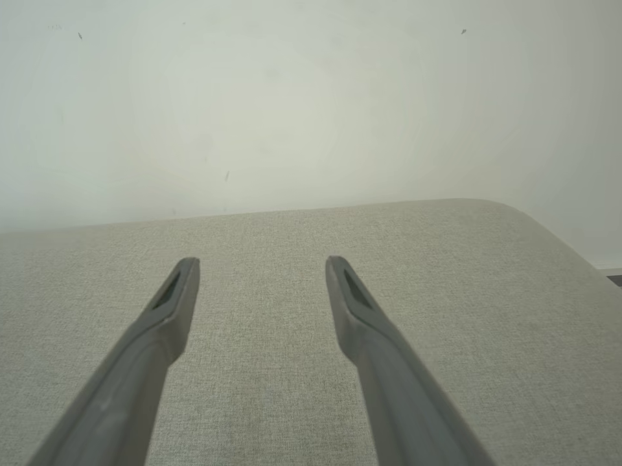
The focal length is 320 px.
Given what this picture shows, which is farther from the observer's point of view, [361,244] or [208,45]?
[208,45]

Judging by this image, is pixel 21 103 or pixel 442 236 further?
pixel 21 103

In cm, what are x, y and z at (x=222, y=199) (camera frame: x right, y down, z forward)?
(-16.6, -6.2, 58.1)

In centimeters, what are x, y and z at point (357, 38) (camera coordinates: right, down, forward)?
(6.6, -27.9, 46.2)

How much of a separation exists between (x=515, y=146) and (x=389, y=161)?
8.30 inches

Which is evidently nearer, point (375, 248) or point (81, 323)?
point (81, 323)

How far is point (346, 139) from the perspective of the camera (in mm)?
539

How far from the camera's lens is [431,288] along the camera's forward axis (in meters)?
0.306

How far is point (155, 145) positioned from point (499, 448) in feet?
1.856

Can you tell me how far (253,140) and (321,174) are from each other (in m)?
0.132

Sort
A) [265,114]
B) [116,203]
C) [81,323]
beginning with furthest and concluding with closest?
1. [116,203]
2. [265,114]
3. [81,323]

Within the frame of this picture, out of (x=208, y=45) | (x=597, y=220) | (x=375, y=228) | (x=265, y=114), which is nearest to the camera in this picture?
(x=375, y=228)

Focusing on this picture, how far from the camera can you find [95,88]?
18.01 inches

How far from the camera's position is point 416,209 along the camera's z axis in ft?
1.450

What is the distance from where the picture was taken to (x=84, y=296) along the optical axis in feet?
0.931

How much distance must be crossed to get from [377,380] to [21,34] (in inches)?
25.49

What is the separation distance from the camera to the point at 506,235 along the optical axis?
39.3 cm

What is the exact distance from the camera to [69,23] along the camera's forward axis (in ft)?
1.340

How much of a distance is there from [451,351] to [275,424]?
14.1cm

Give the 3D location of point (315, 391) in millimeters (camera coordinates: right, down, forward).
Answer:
(3, 109, 220)

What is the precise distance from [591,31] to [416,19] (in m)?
0.261

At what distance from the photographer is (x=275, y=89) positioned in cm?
48.7

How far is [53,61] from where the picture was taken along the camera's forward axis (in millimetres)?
431
